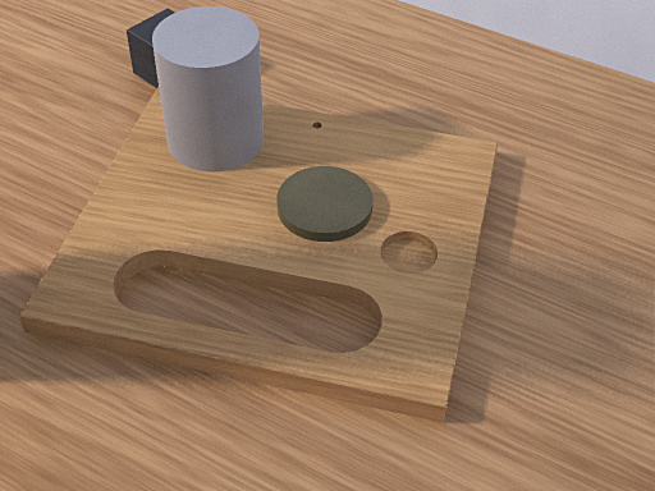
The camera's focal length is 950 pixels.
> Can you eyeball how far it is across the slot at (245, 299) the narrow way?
Approximately 0.041 m.
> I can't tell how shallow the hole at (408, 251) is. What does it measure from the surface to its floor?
Approximately 0.007 m.
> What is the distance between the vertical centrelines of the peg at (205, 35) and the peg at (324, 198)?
Approximately 0.081 m.
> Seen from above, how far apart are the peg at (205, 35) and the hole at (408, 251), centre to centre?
Approximately 0.133 m.
